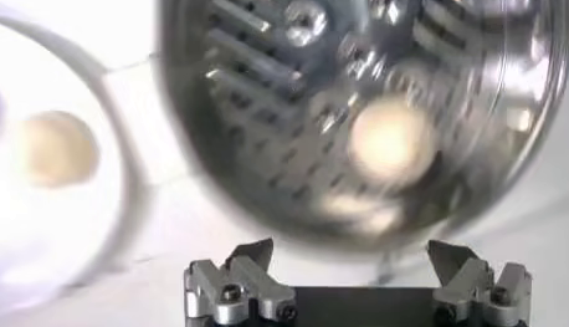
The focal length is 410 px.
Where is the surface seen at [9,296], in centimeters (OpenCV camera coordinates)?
(-31.9, 15.5, 51.8)

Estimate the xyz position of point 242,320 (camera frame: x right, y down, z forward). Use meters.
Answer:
(-0.014, 0.056, 0.149)

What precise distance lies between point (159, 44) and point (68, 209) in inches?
8.59

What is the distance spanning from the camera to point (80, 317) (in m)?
0.536

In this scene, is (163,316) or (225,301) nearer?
(225,301)

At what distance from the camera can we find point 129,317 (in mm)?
543

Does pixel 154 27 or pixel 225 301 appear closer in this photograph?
pixel 225 301

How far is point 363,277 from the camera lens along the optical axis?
56.8cm

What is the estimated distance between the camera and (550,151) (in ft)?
1.798

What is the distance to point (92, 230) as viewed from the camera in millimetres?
511

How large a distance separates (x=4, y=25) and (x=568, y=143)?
0.715 m

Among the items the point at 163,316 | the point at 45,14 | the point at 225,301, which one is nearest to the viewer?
the point at 225,301

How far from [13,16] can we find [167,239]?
0.290 m

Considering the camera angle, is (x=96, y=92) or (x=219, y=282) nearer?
(x=219, y=282)

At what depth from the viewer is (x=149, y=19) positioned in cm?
46.6

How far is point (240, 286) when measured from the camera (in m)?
0.158

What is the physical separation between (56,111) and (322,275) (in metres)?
0.378

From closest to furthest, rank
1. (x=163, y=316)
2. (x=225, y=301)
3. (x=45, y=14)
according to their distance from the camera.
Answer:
(x=225, y=301), (x=45, y=14), (x=163, y=316)

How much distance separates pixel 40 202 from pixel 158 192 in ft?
0.418

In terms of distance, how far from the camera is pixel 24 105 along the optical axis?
1.544ft

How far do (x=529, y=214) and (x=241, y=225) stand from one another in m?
0.368

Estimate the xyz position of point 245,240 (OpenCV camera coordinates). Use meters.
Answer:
(-0.049, 0.099, 0.538)

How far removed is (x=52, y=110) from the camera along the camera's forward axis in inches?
18.68
